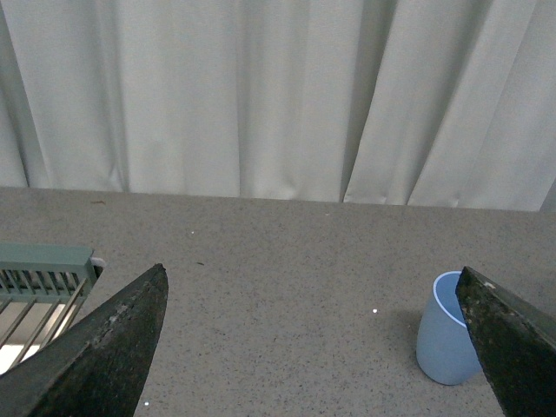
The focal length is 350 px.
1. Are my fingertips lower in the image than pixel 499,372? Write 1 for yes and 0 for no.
0
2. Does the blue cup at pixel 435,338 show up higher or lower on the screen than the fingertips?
lower
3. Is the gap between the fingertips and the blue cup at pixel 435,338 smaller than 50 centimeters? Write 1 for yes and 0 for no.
1
